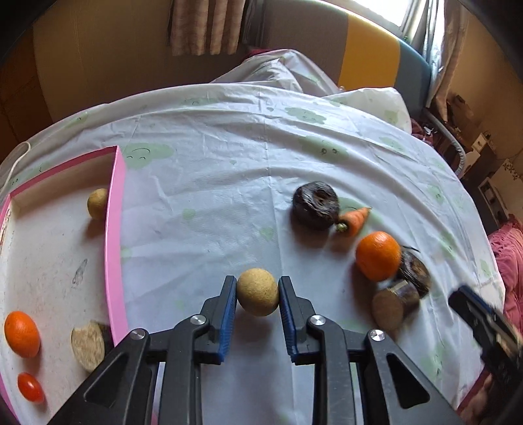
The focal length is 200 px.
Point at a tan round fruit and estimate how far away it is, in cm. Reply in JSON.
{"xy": [257, 288], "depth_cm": 10.6}
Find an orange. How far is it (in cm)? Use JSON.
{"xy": [378, 253], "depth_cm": 13.0}
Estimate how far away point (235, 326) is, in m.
0.120
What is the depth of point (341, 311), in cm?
13.4
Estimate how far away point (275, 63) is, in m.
0.455
